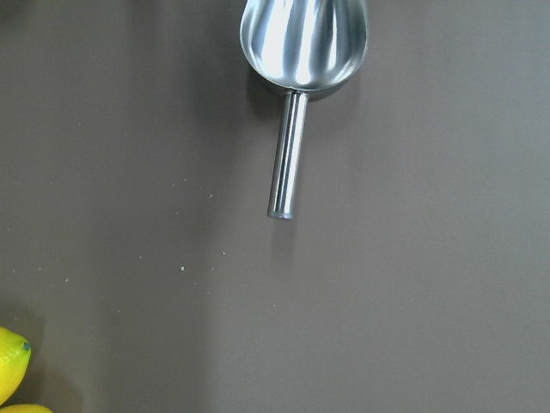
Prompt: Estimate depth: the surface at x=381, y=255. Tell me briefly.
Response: 343 millimeters from the camera.

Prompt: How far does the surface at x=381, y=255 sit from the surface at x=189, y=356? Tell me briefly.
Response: That's roughly 185 millimeters.

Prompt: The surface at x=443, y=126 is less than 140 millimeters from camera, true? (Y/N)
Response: N

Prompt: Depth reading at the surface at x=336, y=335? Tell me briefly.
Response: Maybe 341 millimeters.

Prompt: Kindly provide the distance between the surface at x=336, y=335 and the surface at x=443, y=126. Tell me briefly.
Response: Roughly 202 millimeters in a straight line.

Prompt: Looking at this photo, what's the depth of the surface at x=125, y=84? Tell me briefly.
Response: Depth: 341 millimeters.

